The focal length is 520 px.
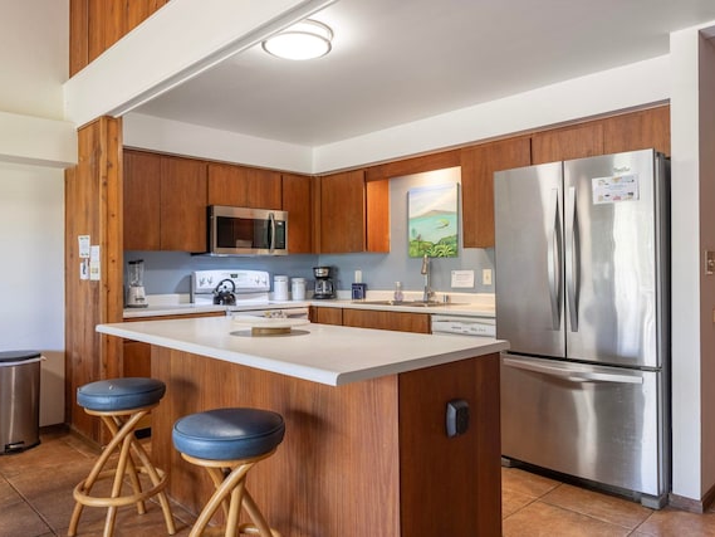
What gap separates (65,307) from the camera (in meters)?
3.80

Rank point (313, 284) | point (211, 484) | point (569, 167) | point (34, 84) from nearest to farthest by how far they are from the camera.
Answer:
point (211, 484), point (569, 167), point (34, 84), point (313, 284)

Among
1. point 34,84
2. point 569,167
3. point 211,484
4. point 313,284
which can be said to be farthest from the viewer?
point 313,284

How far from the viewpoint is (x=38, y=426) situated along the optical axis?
3.49 m

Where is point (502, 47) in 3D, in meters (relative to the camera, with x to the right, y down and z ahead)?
(0.79, -1.21, 2.85)

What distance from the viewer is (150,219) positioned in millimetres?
4029

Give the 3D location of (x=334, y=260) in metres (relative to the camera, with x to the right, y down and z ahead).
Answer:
(-0.24, -0.08, 5.45)

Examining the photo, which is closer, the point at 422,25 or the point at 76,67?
the point at 422,25

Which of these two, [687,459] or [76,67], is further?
[76,67]

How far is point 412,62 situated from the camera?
3.05 metres

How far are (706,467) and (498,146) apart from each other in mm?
2303

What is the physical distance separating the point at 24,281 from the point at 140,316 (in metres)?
0.90

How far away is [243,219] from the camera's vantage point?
4.55 meters

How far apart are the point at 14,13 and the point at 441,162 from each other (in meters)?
3.20

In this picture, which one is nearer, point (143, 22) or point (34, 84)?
point (143, 22)

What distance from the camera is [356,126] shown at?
14.6ft

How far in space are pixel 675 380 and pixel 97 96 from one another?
3.75 m

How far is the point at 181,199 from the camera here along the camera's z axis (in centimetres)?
422

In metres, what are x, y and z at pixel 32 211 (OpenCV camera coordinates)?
(-2.33, -0.40, 3.68)

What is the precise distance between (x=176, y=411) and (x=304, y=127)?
2720 millimetres

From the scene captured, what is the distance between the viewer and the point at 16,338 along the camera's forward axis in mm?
3634

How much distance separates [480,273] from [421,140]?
1181 millimetres

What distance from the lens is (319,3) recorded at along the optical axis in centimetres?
190
